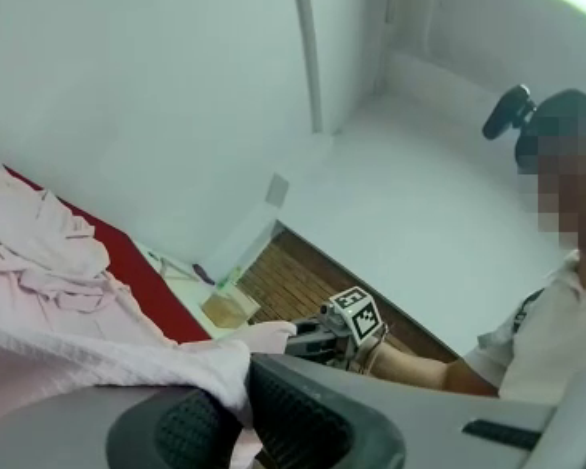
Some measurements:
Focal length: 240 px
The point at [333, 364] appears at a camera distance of 41.6 centimetres.
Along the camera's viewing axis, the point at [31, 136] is 41.4 centimetres out.
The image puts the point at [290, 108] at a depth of 140.0 centimetres.
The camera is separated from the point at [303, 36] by 110.0 centimetres.
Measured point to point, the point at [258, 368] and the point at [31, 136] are 85.6 centimetres apart.
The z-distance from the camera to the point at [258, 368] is 9.5 centimetres.
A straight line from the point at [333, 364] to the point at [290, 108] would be 141.1 centimetres long.
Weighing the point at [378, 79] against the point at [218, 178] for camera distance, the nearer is the point at [218, 178].
